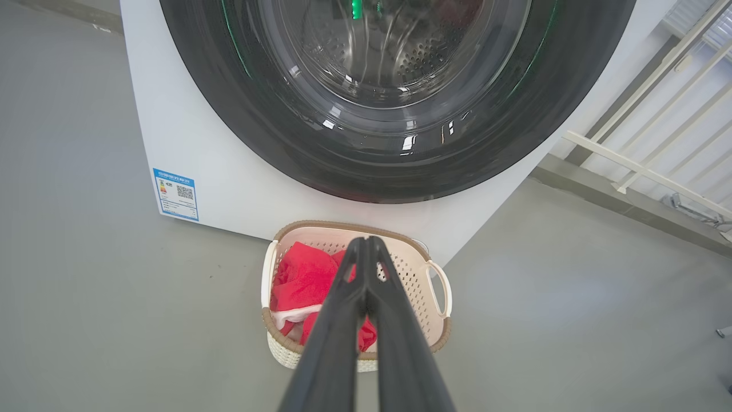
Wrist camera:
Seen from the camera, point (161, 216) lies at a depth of 50 centimeters.
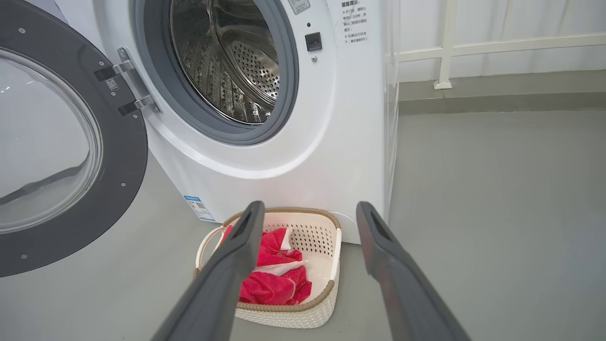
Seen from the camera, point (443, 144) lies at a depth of 87 centimeters.
